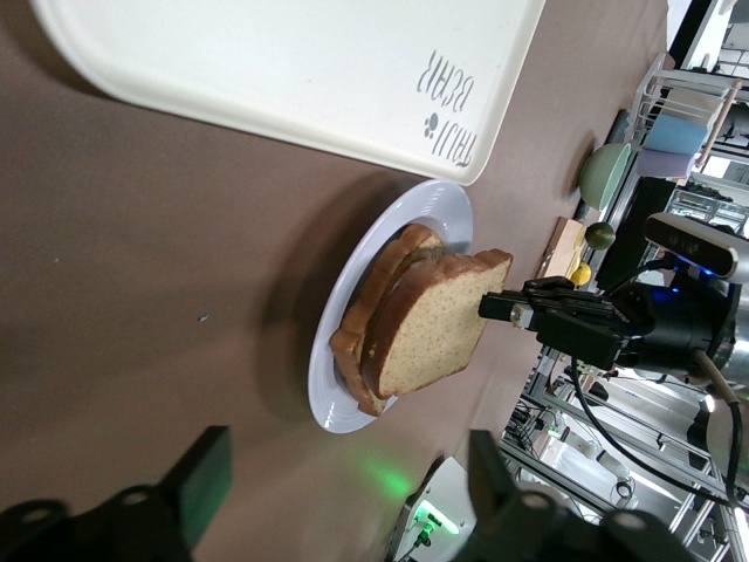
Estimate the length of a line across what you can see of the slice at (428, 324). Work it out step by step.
True size ≈ 11.8 cm
Opposite edges: (396, 395), (461, 256)
Size in the image = √((461 - 396)² + (395 - 256)²) = 153 px
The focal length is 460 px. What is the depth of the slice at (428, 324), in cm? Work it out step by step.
Distance = focal length · true size / size in the image = 460 · 11.8 / 153 = 35.5 cm
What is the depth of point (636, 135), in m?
1.058
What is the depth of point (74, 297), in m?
0.182
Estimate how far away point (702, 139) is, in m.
0.978
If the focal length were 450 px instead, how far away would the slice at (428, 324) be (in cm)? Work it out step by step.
Distance = focal length · true size / size in the image = 450 · 11.8 / 153 = 34.7 cm
